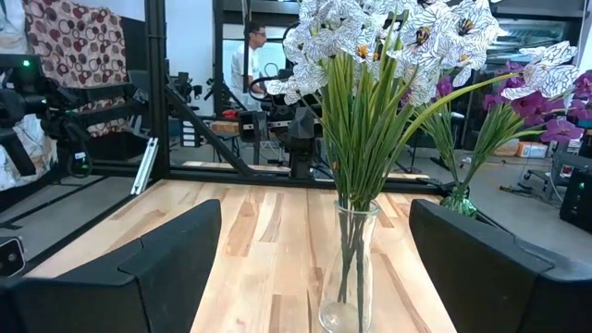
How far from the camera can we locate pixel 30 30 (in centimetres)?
260.4

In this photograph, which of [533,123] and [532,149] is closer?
[533,123]

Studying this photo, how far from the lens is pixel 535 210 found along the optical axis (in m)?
2.878

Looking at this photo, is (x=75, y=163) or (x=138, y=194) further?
(x=75, y=163)

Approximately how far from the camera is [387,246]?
49.2 cm

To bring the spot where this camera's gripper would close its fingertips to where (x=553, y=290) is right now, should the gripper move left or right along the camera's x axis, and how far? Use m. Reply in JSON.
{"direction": "right", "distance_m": 0.039}

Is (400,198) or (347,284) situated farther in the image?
(400,198)

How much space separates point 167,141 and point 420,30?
70.1 cm

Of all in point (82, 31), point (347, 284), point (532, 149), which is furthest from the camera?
point (532, 149)

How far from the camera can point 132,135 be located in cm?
379.0

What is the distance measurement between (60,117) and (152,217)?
0.406m

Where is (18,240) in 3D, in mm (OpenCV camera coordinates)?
(-343, 96, 370)

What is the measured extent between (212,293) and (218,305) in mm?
25

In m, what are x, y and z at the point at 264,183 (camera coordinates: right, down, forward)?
(-0.078, 0.050, 0.776)

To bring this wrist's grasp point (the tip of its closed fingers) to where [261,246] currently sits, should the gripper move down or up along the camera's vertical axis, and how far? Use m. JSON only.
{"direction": "down", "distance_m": 0.113}

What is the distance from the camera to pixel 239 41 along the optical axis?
220.5 cm

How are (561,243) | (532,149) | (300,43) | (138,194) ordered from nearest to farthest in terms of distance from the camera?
(300,43) → (138,194) → (561,243) → (532,149)

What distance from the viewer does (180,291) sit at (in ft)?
0.244

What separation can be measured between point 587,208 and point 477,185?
1074 mm

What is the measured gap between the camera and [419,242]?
101 mm

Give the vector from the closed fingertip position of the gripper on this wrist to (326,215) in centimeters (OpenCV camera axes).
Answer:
(5.6, 8.5, 50.2)

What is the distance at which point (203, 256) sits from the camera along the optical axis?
3.49 inches

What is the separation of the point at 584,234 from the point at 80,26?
5137mm

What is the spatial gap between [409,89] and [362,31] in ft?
0.163

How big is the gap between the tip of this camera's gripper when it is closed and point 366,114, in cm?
14.3

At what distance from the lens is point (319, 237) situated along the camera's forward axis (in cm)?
51.7

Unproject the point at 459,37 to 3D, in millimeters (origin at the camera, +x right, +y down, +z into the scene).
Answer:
(92, -71, 166)
